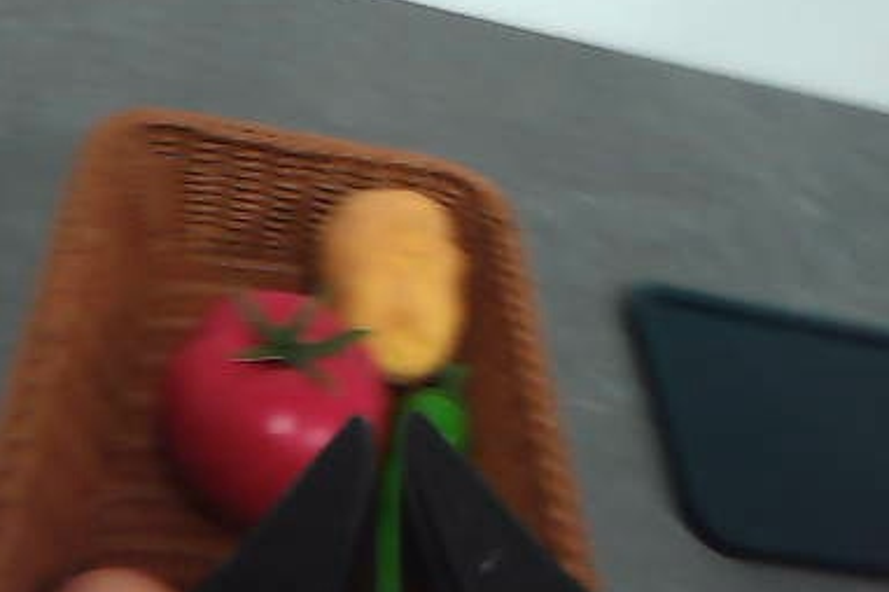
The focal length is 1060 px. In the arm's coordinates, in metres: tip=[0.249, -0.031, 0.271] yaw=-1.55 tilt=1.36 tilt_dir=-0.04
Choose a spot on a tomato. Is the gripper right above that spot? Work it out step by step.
Tomato: pixel (267, 402)
Spot straight below the gripper: below the picture
Offset right in the picture ~ 0.001 m
Offset up in the picture ~ 0.170 m
Picture right, in the arm's axes = (cos(yaw), sin(yaw)) = (cos(-1.55), sin(-1.55)) = (0.021, -1.000)
Picture up, in the arm's axes = (-sin(yaw), cos(yaw)) = (1.000, 0.021)
Move = offset right * picture right + offset up * picture up = 0.001 * (0.021, -1.000) + 0.170 * (1.000, 0.021) = (0.170, 0.003) m
New position = tip + move = (0.249, -0.031) + (0.170, 0.003) = (0.419, -0.028) m
Length of the move = sqrt(0.170**2 + 0.003**2) = 0.170 m
Lined up (within 0.02 m)? 0.170 >= 0.02, so no
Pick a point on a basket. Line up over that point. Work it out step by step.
Basket: pixel (129, 329)
Spot straight below the gripper: below the picture
Offset right in the picture ~ -0.055 m
Offset up in the picture ~ 0.251 m
Picture right, in the arm's axes = (cos(yaw), sin(yaw)) = (cos(-1.55), sin(-1.55)) = (0.021, -1.000)
Picture up, in the arm's axes = (-sin(yaw), cos(yaw)) = (1.000, 0.021)
Move = offset right * picture right + offset up * picture up = -0.055 * (0.021, -1.000) + 0.251 * (1.000, 0.021) = (0.250, 0.060) m
New position = tip + move = (0.249, -0.031) + (0.250, 0.060) = (0.499, 0.029) m
Length of the move = sqrt(0.250**2 + 0.060**2) = 0.257 m
Lined up before moving (within 0.02 m)? 0.257 >= 0.02, so no
